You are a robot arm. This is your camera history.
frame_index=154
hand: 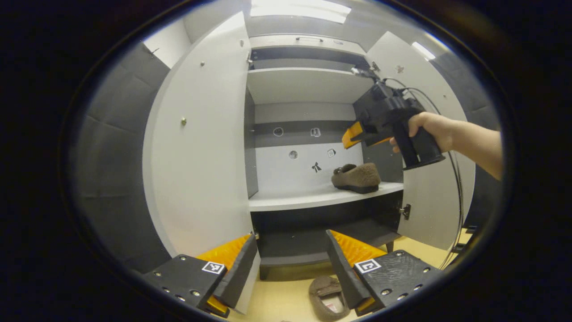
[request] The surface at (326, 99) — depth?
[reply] I'd say 60.6cm.
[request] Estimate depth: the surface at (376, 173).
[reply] It's roughly 31.7cm from the lens.
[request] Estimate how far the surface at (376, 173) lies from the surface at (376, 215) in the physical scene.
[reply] Best guess: 31.5cm.
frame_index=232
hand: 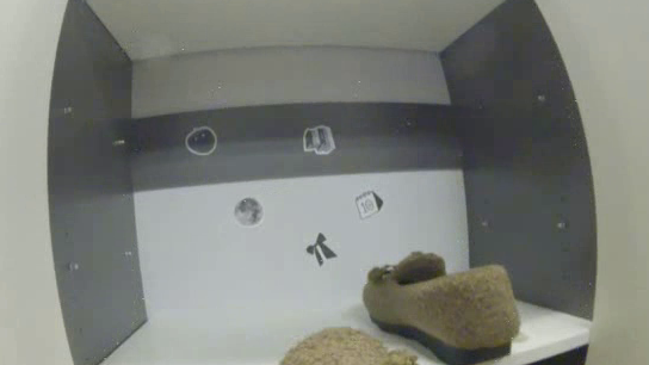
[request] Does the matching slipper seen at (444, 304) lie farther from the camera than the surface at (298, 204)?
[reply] nope
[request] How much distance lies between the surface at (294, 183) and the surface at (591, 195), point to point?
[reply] Roughly 38.8cm in a straight line.
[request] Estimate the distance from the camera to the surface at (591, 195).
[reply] It's roughly 33.4cm from the lens.
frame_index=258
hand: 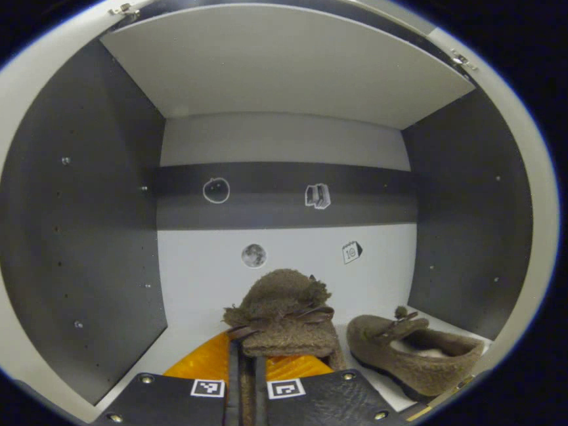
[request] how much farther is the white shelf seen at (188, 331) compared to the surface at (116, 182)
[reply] It's 11.5cm farther away.
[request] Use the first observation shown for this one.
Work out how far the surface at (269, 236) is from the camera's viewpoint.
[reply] It's about 45.2cm away.
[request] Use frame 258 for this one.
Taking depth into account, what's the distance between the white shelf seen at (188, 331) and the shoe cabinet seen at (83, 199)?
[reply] My estimate is 31.2cm.
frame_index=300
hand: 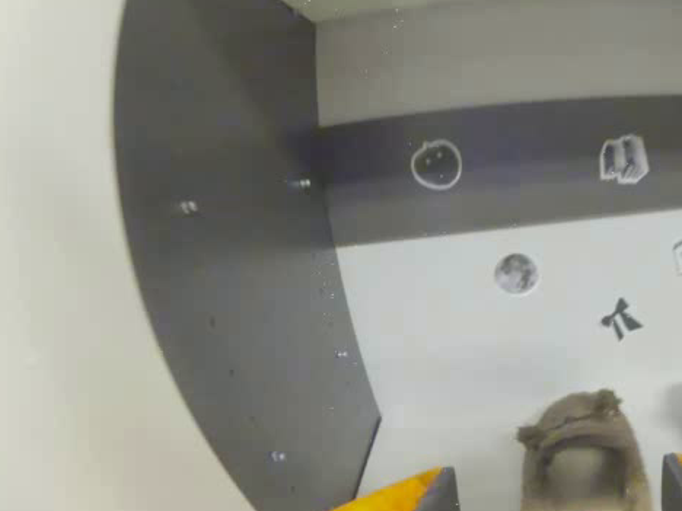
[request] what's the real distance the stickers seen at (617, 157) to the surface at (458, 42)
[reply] The distance is about 18.5cm.
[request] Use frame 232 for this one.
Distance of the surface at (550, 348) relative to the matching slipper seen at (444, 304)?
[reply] Somewhere around 12.8cm.
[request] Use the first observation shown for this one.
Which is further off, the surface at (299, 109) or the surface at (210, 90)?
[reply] The surface at (299, 109), I'd say.
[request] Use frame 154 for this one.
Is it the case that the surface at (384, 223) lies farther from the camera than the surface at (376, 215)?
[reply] nope
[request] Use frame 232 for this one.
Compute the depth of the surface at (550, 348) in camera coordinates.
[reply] Its depth is about 26.8cm.
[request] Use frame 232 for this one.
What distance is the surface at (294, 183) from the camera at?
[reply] Around 54.3cm.
